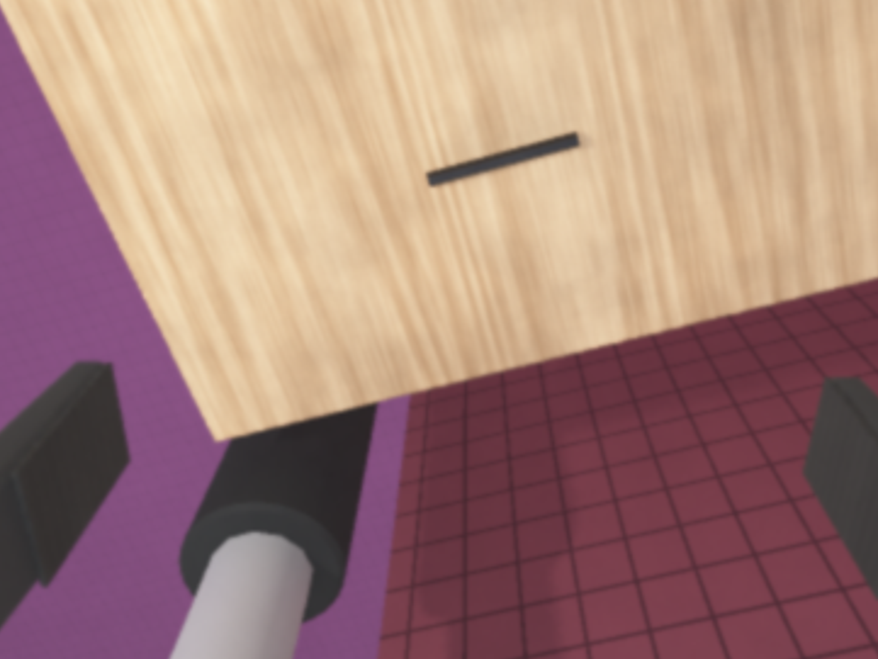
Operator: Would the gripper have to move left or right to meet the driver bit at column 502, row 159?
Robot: right
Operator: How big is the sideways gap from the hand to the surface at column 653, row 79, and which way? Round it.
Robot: 8 cm to the right
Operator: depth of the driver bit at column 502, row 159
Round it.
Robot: 34 cm
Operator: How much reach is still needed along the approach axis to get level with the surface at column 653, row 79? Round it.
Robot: 25 cm
